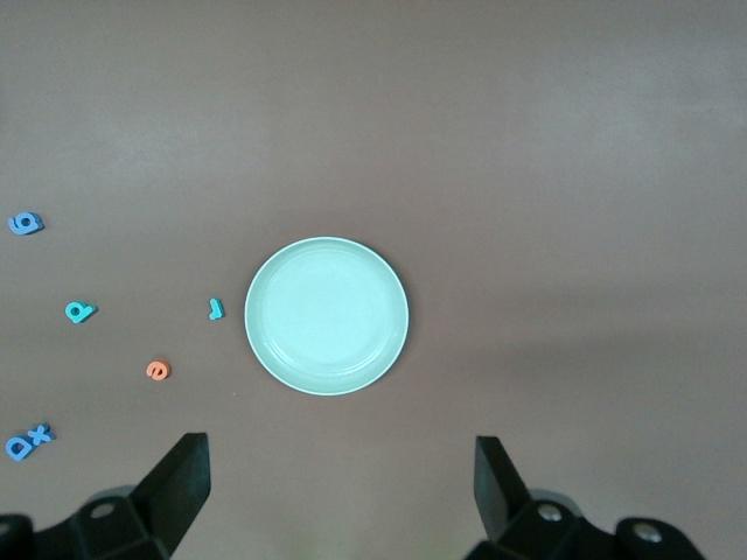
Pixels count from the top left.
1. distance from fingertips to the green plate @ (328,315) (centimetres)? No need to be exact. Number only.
41
